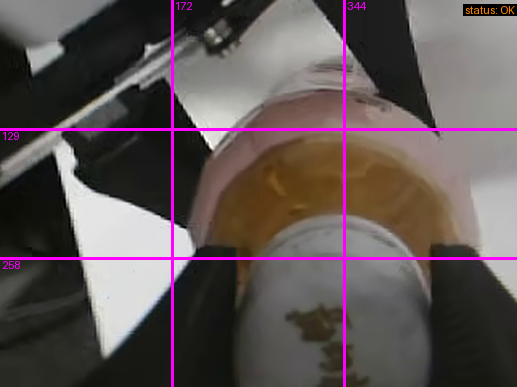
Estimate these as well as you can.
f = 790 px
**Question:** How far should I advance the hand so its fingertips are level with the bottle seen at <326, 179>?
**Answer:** About 0.031 metres

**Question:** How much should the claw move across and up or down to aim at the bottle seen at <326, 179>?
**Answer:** Left 0.001 metres and up 0.006 metres

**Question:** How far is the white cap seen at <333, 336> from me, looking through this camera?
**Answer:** About 0.109 metres

